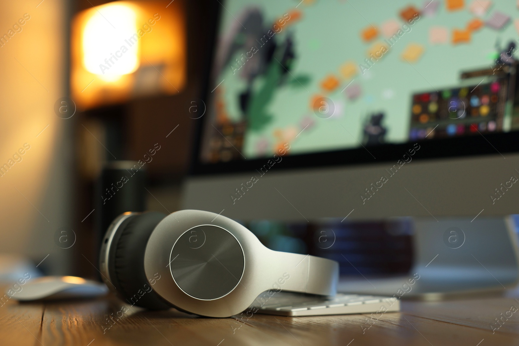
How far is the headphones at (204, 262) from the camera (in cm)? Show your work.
Edges: (100, 250), (338, 280)
Actual size ≈ 21.9 cm
Size in the image = √((338 - 100)² + (280 - 250)²) = 240 px
Focal length ≈ 450 px
Distance = focal length · actual size / size in the image = 450 · 21.9 / 240 = 41.1 cm
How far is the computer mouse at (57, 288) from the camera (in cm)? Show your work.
Edges: (6, 293), (106, 287)
Actual size ≈ 12.8 cm
Size in the image = √((106 - 6)² + (293 - 287)²) = 100 px
Distance = focal length · actual size / size in the image = 450 · 12.8 / 100 = 57.6 cm
